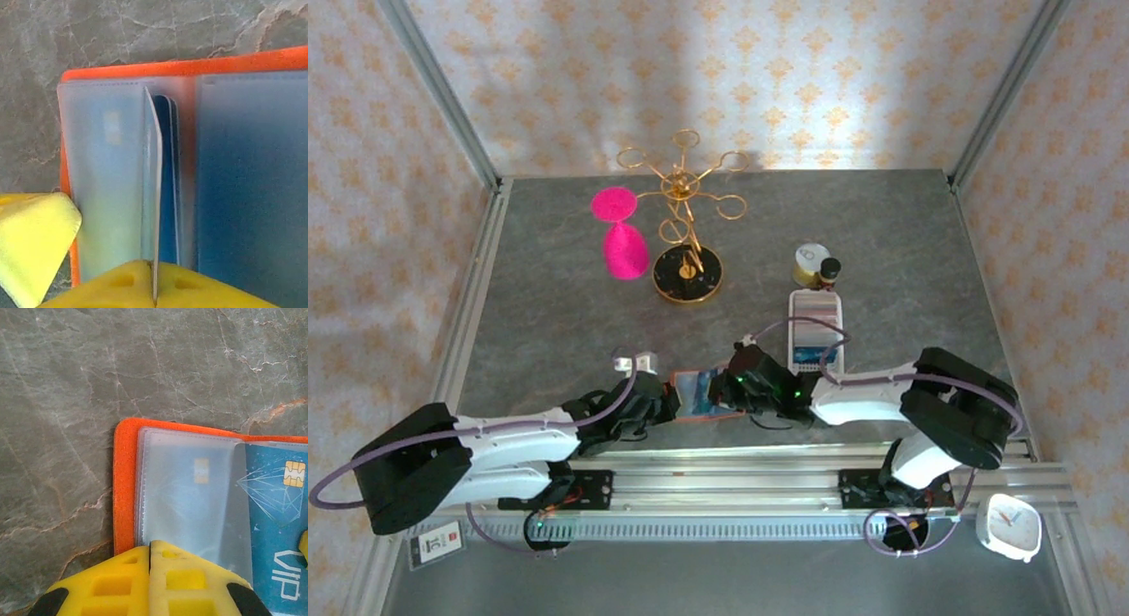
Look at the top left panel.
For this image, determine the depth of point (220, 4). Measure in mm. A rough figure will do. Digits only. Answer: 108
Depth order question: does the teal-blue credit card at (155, 185) come after point (274, 30) going away from the camera? Answer: yep
Estimate depth: point (62, 137). Measure in mm. A rough figure will do. Digits only. Answer: 168
Tell me if point (135, 243) is farther away than point (266, 65). Answer: yep
Guess how far point (147, 22) is from the lens. Measure in mm. A rough figure will do. Digits only. Answer: 128
What's the camera's distance to point (241, 7)? Measure in mm. A rough figure will do. Digits only. Answer: 104
Q: distance between point (62, 137) and the teal-blue credit card at (155, 185)? Measure in mm. A rough figure will do. Digits only. Answer: 64
